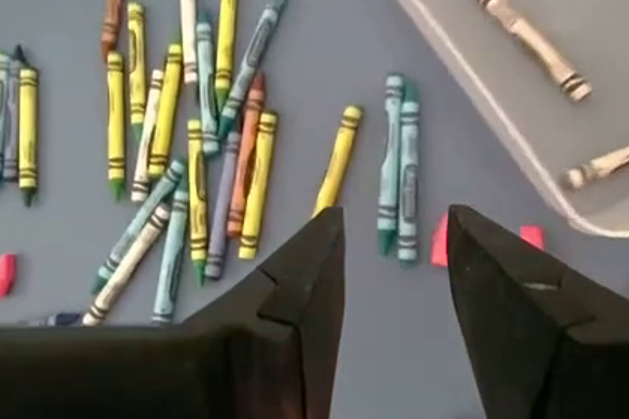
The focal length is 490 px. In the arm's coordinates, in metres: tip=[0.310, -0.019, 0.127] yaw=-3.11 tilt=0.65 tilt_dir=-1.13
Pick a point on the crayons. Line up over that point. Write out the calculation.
Crayons: at (166, 118)
Going straight down, the gripper lands at: (454, 248)
Error right in the picture ≈ -0.158 m
Error up in the picture ≈ 0.073 m
Picture right, in the arm's axes = (cos(yaw), sin(yaw)) = (cos(-3.11), sin(-3.11)) = (-1.000, -0.032)
Picture up, in the arm's axes = (-sin(yaw), cos(yaw)) = (0.032, -1.000)
Move = error right · picture right + error up · picture up = -0.158 · (-1.000, -0.032) + 0.073 · (0.032, -1.000) = (0.160, -0.068) m
Goal = tip + move = (0.310, -0.019) + (0.160, -0.068) = (0.470, -0.087) m
Distance to move = √(0.160² + (-0.068)²) = 0.174 m
Lined up before the move (within 0.02 m)? 0.174 ≥ 0.02, so no
